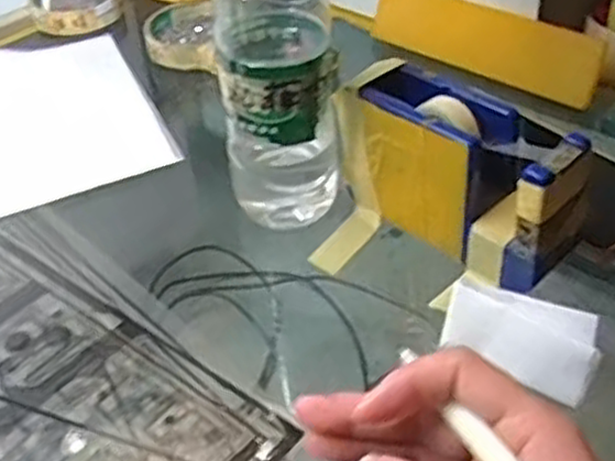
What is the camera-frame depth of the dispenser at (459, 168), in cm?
42.6
